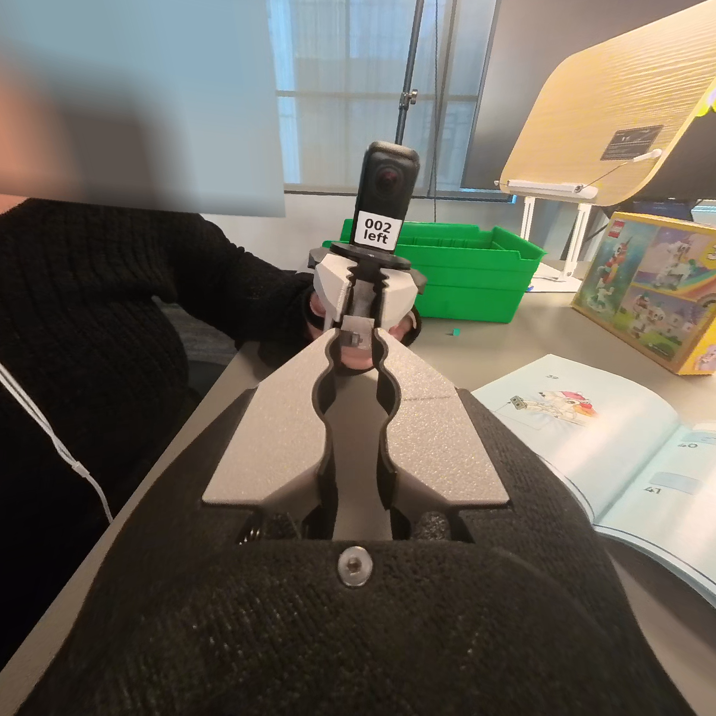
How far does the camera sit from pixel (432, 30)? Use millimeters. About 2162 mm.
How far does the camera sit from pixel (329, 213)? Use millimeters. About 2726 mm.
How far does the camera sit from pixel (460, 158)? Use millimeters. About 2551 mm.
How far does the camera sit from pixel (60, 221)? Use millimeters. About 209 mm.
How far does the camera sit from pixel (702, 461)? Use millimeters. About 207 mm.
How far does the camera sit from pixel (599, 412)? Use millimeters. About 245 mm.
